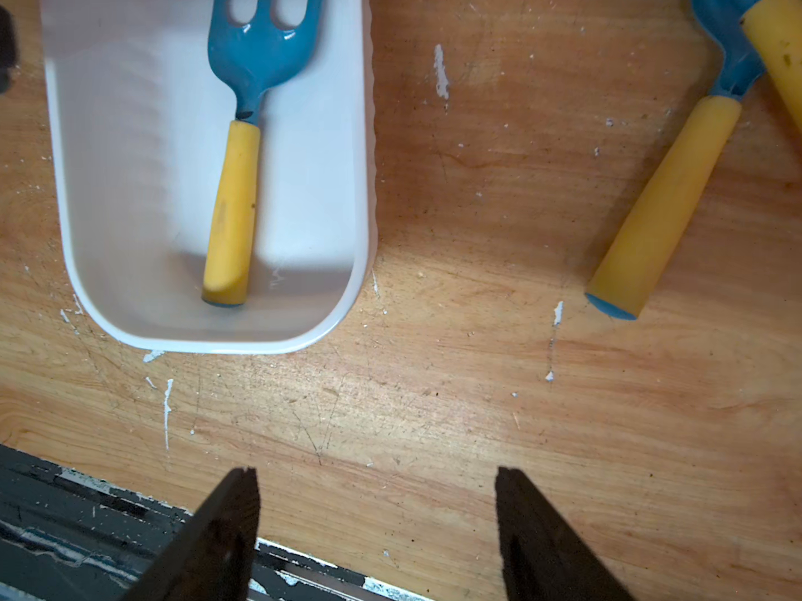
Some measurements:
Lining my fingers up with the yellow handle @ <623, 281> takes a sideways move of 0.114 m to the right.
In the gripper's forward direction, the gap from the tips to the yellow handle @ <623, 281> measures 0.099 m.
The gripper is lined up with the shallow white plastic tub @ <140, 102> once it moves 0.155 m to the left and 0.075 m up.
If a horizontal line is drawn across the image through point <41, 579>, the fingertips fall above it.
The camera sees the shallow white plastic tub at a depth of 0.235 m.
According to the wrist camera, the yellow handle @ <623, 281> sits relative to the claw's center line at 0.007 m up.
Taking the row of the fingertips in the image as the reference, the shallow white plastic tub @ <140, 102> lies above it.
